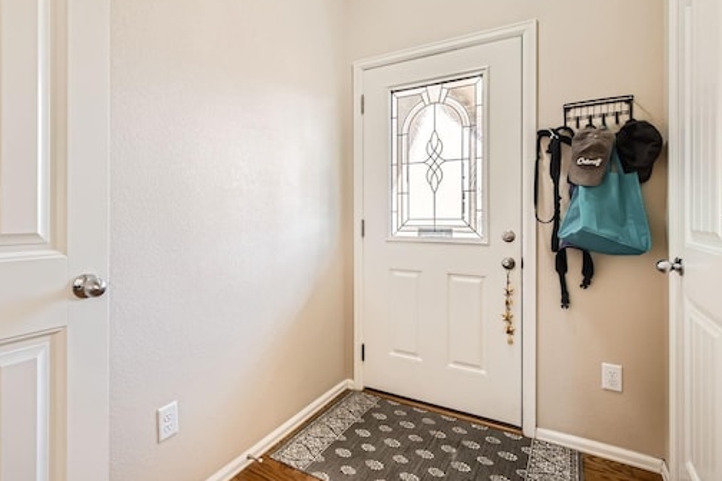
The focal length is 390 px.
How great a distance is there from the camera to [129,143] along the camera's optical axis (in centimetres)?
123

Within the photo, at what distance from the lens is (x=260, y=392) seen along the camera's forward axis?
1.85 m

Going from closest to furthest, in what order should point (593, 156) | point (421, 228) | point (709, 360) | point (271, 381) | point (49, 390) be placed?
point (49, 390) < point (709, 360) < point (593, 156) < point (271, 381) < point (421, 228)

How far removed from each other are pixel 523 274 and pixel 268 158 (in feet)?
4.55

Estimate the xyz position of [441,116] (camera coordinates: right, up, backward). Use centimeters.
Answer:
(45, 70, -217)

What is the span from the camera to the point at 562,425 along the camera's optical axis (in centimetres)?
196

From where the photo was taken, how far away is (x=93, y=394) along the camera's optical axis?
101 centimetres

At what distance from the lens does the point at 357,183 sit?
241 cm

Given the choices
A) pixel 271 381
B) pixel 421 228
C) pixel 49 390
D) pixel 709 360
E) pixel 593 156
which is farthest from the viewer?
pixel 421 228

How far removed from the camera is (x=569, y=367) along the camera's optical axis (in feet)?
6.33

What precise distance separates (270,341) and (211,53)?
4.33ft

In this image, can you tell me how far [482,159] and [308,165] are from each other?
0.93 m

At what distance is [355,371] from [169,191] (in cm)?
163

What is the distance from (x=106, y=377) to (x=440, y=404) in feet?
5.74

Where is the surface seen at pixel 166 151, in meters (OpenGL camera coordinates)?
(-0.71, 0.33, -1.36)

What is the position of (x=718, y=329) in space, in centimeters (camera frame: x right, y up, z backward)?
(98, -24, -114)

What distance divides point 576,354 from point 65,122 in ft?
7.10

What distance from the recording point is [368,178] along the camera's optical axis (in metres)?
2.38

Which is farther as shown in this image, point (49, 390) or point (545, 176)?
point (545, 176)

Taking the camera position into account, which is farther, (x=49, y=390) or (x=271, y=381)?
(x=271, y=381)

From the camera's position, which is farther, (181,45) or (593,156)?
(593,156)

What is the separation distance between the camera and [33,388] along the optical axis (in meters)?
0.89

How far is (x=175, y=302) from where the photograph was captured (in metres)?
1.42
